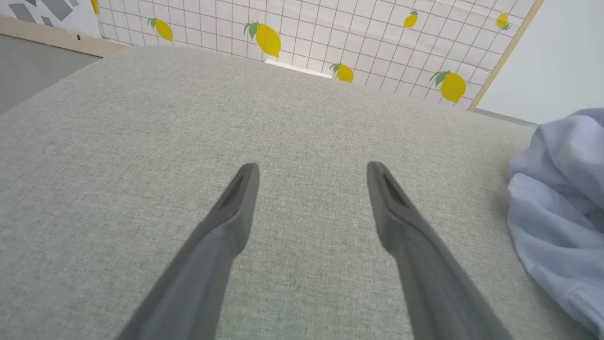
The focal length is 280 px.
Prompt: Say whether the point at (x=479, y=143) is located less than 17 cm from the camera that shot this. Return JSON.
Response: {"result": false}

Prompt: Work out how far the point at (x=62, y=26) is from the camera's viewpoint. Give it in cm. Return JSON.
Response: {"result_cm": 87.4}

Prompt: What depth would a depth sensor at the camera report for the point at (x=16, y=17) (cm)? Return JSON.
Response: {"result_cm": 87.3}

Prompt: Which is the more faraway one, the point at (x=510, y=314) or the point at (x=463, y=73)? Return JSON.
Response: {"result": "point at (x=463, y=73)"}

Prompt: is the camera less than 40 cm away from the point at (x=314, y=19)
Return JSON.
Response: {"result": false}

